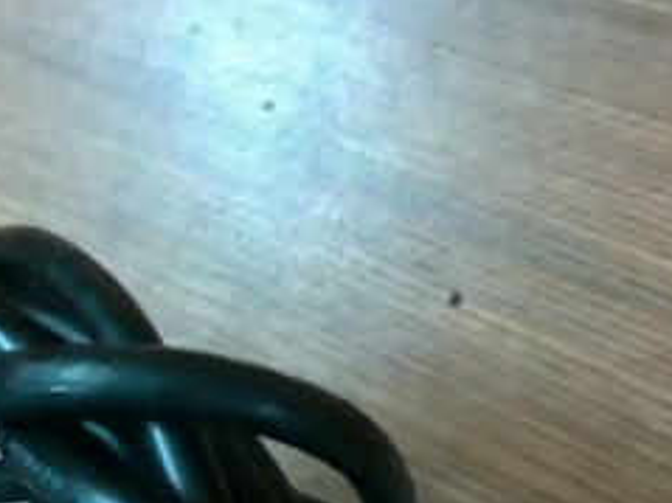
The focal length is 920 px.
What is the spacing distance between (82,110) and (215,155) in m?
0.043

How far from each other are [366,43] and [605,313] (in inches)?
3.18

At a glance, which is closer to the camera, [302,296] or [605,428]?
[605,428]

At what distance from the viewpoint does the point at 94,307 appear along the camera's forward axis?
0.095 metres

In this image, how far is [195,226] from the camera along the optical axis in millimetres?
224

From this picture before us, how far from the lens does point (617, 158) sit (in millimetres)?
187

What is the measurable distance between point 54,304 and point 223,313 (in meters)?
0.121

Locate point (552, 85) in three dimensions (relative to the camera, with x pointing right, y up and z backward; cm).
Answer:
(4.5, 3.4, -19.3)

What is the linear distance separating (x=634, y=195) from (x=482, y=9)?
5.2cm

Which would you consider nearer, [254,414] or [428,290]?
[254,414]

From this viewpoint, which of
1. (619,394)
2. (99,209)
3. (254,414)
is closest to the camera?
(254,414)

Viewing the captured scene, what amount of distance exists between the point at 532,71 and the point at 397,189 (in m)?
0.038

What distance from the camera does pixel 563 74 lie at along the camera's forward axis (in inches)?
7.60

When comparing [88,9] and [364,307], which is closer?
[364,307]

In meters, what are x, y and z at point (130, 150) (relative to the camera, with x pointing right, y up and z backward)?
(-0.052, 0.025, -0.234)

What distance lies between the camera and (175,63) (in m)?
0.231

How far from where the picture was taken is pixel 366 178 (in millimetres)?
207

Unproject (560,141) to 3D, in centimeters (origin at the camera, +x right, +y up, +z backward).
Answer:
(4.6, 2.2, -19.1)

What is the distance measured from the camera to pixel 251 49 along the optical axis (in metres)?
0.223

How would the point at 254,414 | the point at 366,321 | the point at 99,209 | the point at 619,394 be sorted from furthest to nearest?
the point at 99,209
the point at 366,321
the point at 619,394
the point at 254,414

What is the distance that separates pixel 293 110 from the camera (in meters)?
0.217

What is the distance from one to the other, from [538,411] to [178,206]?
10.0cm

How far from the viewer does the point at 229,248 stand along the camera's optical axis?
8.64 inches
